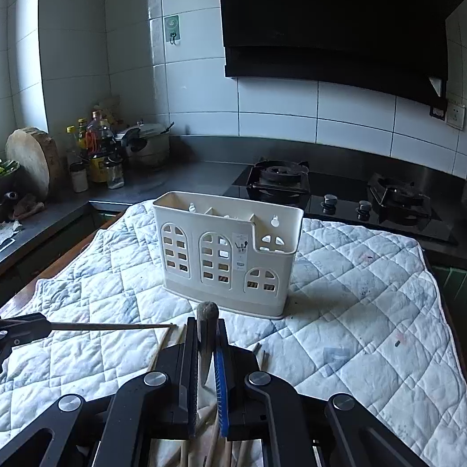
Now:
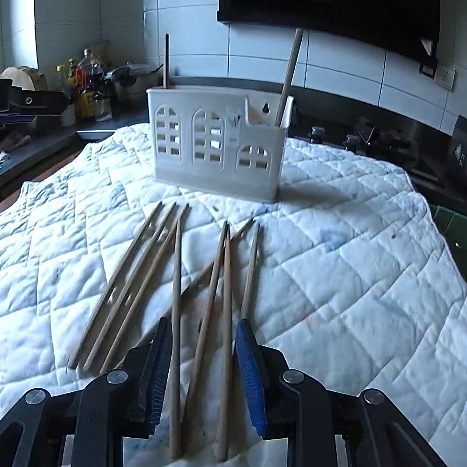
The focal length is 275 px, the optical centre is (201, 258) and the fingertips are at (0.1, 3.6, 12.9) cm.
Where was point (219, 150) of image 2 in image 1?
[227, 272]
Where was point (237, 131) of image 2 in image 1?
[245, 256]
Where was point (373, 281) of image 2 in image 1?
[369, 403]
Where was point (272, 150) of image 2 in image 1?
[280, 273]
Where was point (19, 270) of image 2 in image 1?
[43, 390]
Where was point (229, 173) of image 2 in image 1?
[237, 293]
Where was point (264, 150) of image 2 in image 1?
[271, 274]
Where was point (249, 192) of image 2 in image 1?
[257, 309]
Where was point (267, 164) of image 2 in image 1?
[275, 286]
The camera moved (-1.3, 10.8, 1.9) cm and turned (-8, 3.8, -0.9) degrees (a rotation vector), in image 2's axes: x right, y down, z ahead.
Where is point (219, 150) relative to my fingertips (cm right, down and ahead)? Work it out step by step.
In image 1: (227, 272)
Lens distortion: too large to triangulate
Depth: about 33.2 cm
Right of the camera: about 2.3 cm
Down from the camera: about -13.8 cm
Offset = (right, down, depth) - fingertips = (2.3, -13.8, 33.2) - (0.1, 3.6, 12.9) = (2.2, -17.4, 20.3) cm
Between the fingers? no
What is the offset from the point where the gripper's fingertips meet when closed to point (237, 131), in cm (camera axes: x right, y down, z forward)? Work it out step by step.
In image 1: (245, 256)
Lens distortion: too large to triangulate
Depth: about 30.7 cm
Right of the camera: about 4.5 cm
Down from the camera: about -15.5 cm
Offset = (right, down, depth) - fingertips = (4.5, -15.5, 30.7) - (0.1, 3.6, 12.9) = (4.4, -19.1, 17.8) cm
Between the fingers? no
